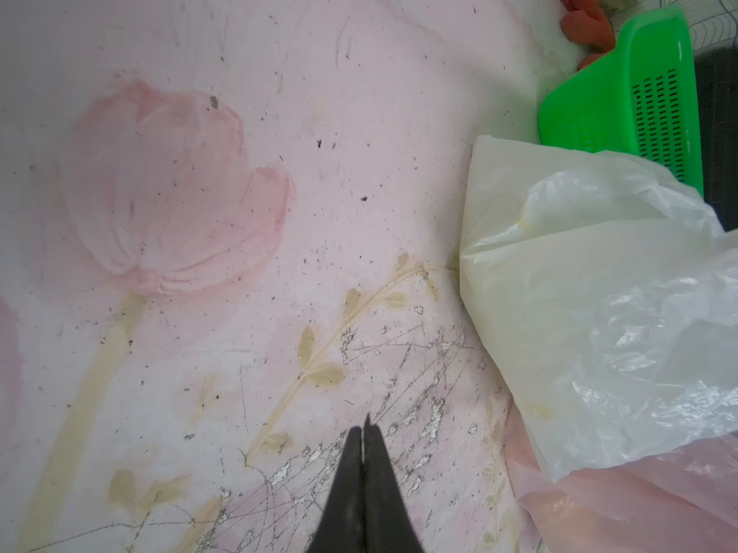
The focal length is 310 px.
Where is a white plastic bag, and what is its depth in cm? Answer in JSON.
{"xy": [668, 319], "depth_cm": 20.0}
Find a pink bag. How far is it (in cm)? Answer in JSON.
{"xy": [695, 498], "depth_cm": 23.8}
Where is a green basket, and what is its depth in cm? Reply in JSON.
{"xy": [625, 106], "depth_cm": 28.2}
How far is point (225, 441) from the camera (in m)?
0.186
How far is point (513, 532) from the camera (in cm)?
37.0
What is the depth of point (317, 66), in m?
0.214
